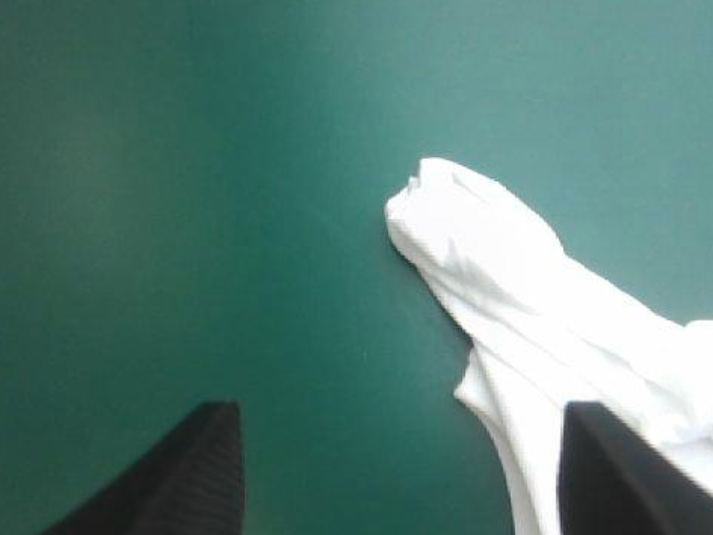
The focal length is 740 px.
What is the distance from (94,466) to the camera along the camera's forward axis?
1.252ft

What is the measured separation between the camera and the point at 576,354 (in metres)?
0.350

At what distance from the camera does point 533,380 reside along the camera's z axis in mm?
350

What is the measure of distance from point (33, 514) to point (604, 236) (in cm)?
31.2

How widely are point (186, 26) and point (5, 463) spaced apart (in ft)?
0.823

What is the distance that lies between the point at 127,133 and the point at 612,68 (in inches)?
10.34

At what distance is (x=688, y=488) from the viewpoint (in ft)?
0.288

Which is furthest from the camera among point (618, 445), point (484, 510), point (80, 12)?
point (80, 12)

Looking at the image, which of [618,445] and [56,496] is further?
[56,496]

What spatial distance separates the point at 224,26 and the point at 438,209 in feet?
0.541

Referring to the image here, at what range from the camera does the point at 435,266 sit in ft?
1.216

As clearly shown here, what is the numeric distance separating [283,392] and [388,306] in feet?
0.221

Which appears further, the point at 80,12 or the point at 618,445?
the point at 80,12

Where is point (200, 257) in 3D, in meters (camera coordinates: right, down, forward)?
(-0.081, -0.005, 0.396)

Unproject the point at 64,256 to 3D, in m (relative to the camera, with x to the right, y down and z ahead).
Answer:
(-0.155, -0.006, 0.410)

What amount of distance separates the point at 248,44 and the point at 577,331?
23.7 cm

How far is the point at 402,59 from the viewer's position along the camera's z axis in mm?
401

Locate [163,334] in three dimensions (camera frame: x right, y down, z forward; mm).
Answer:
(-98, 34, 390)

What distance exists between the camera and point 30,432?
0.392 m

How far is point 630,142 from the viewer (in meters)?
0.370

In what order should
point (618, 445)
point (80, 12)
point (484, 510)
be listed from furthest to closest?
1. point (80, 12)
2. point (484, 510)
3. point (618, 445)

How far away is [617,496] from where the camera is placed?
9.1 centimetres
